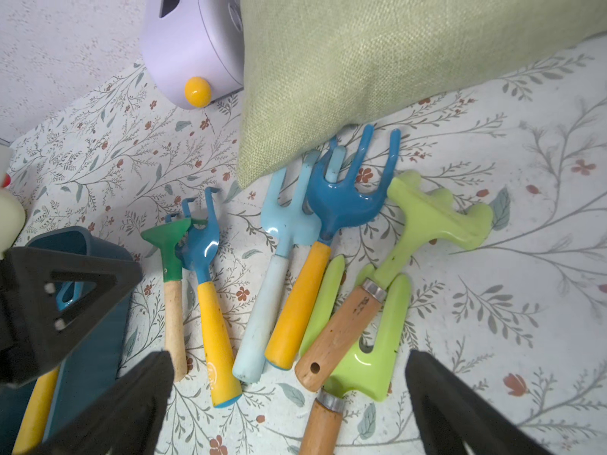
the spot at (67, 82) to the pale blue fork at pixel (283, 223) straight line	65.1 cm
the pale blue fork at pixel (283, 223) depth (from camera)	25.0 cm
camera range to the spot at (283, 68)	17.8 cm
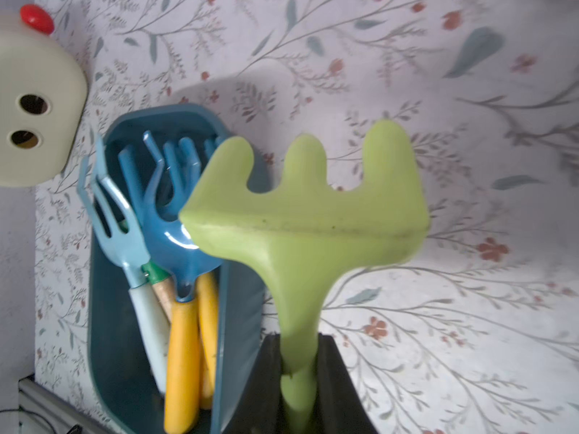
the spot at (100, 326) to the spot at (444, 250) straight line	30.3 cm
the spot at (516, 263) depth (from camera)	13.8 cm
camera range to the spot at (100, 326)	23.9 cm
